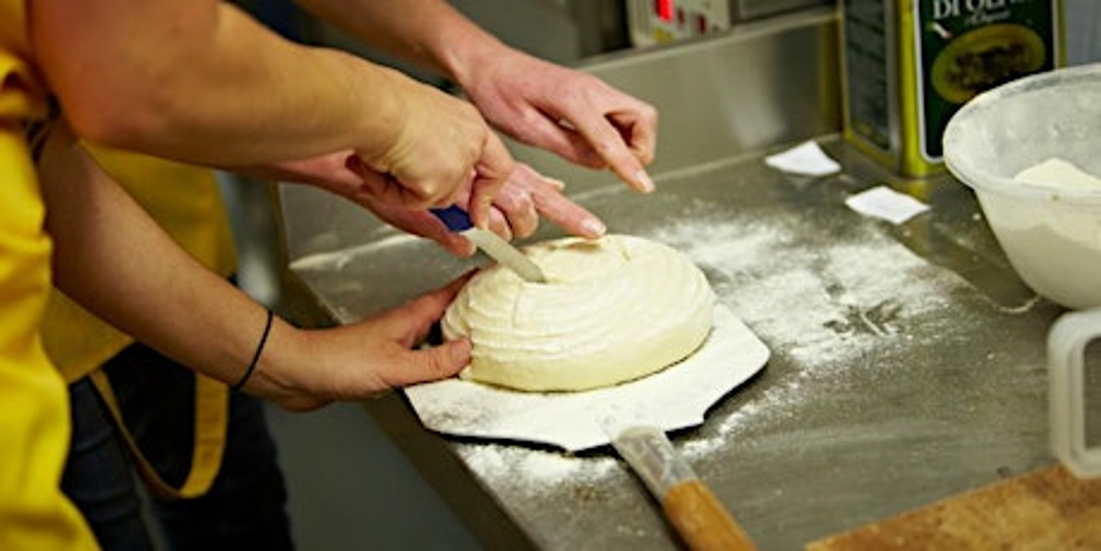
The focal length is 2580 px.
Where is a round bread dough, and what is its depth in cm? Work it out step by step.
Position in the image: (582, 315)
Edge pixels: (446, 336), (714, 295)
Apparent size = sqrt((714 - 446)^2 + (336 - 295)^2) = 271 px
True size ≈ 22.0 cm
Distance = focal length * true size / apparent size = 2580 * 22.0 / 271 = 209.4 cm
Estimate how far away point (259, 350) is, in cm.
209.3
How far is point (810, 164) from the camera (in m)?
2.49
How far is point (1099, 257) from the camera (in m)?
2.04
